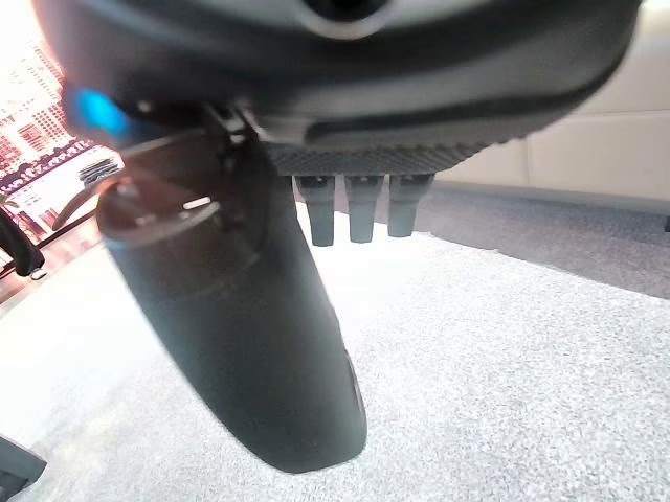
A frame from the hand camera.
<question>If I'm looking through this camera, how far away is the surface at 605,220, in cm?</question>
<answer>56.7 centimeters</answer>
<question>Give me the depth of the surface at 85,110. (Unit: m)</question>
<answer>0.050 meters</answer>
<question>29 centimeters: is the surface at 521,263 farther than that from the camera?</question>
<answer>Yes</answer>
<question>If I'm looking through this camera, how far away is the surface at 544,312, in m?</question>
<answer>0.487 meters</answer>
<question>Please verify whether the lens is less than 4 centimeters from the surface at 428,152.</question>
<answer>No</answer>
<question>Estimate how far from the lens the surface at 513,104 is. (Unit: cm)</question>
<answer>5.0 centimeters</answer>
